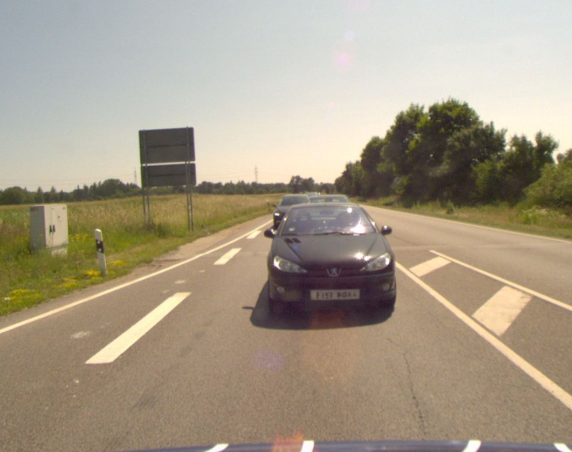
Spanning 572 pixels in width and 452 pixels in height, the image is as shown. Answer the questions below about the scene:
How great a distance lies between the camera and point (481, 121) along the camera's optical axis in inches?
1786

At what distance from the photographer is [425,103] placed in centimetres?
5446

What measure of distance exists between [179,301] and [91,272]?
14.7 ft

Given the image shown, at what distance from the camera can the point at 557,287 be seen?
7.82 metres

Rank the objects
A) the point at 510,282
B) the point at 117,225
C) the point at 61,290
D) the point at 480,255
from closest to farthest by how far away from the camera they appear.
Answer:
the point at 510,282 < the point at 61,290 < the point at 480,255 < the point at 117,225

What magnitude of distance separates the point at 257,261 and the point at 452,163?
30.0 meters

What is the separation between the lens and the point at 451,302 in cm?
712

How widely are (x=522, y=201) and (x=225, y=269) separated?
20.3 meters

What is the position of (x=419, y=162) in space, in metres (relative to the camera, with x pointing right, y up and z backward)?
(13.30, 6.36, -47.57)

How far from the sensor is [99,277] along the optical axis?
418 inches

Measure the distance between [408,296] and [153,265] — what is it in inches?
278

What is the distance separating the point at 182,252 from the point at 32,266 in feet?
14.2

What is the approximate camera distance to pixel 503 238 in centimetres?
1563

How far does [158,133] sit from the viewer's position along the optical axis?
2041cm

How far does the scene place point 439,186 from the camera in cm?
4401

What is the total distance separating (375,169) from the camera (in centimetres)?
7594

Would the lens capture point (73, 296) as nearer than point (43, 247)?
Yes

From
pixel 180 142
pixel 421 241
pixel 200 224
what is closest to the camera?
pixel 421 241

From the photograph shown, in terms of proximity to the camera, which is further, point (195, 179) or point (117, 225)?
point (195, 179)

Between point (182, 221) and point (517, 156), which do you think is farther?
point (517, 156)

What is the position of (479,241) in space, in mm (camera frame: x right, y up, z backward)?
(6047, -445, -14993)

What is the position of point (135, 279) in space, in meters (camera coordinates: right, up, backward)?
(-3.20, -1.11, -10.81)

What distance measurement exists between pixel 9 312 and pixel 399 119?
50408mm
